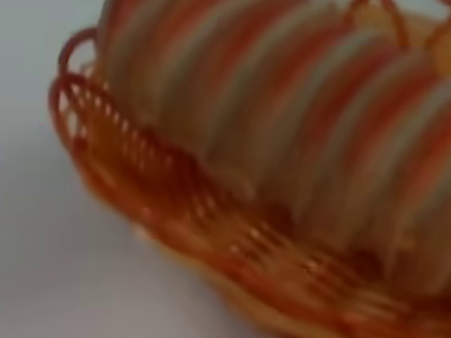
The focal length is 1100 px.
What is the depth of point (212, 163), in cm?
32.4
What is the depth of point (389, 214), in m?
0.29
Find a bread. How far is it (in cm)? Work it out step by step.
Location: (325, 123)
Opposite edges: (285, 210), (379, 32)
Apparent size = sqrt((379 - 285)**2 + (210 - 32)**2) = 201 px
Real size ~ 5.9 cm
Distance = focal length * real size / apparent size = 1100 * 5.9 / 201 = 32.3 cm
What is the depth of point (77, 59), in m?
0.41
